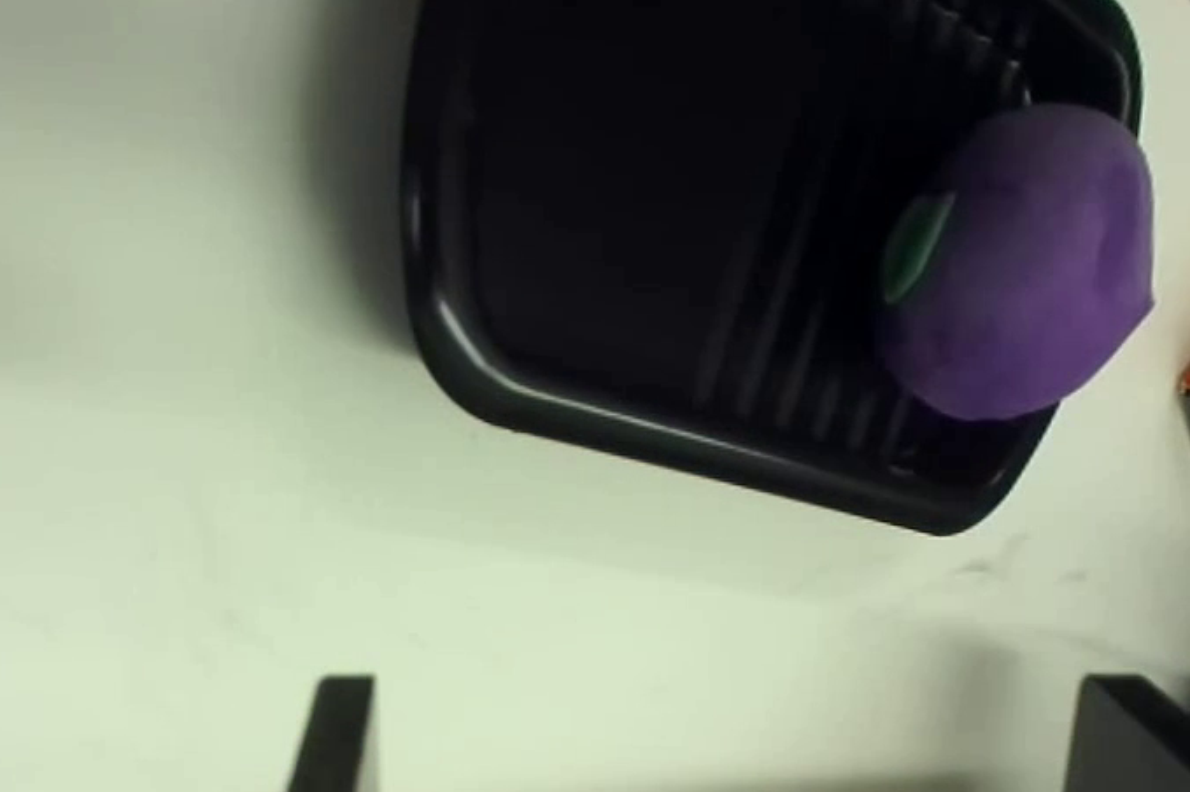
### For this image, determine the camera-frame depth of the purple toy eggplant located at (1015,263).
around 32.2 cm

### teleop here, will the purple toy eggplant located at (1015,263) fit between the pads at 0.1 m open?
yep

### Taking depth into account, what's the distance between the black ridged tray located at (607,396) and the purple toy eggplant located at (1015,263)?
around 12.0 cm

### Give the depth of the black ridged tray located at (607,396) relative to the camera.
around 28.1 cm

